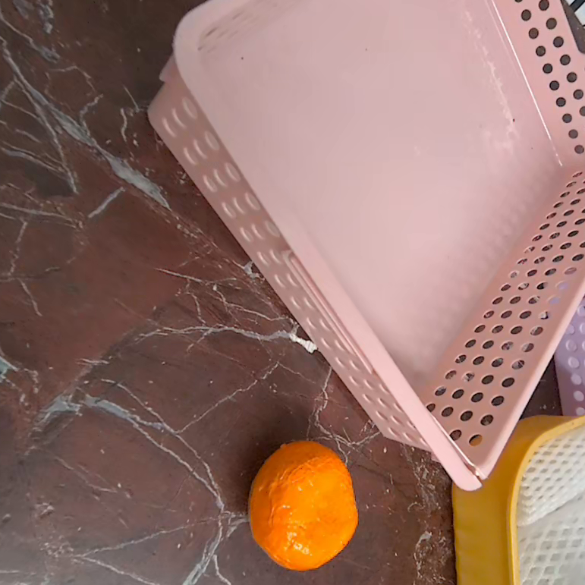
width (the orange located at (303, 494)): 6 cm
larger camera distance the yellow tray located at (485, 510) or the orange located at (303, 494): The yellow tray
